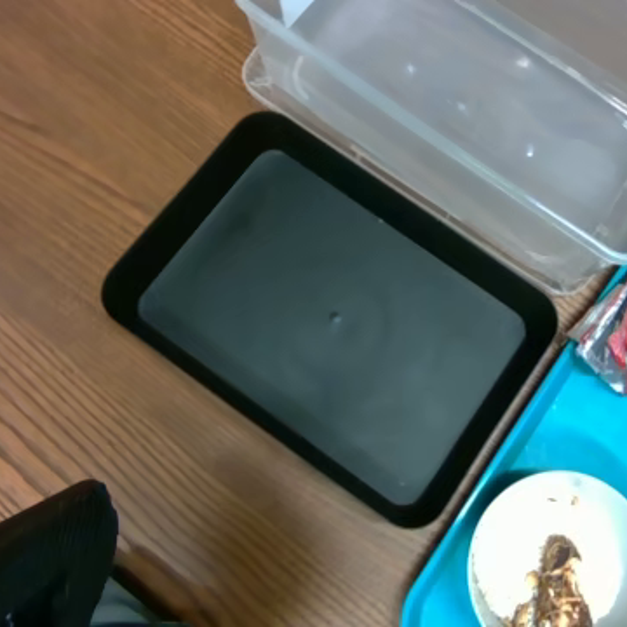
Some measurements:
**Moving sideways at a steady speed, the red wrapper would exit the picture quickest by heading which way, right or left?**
Right.

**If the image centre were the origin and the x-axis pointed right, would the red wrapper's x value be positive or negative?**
Positive.

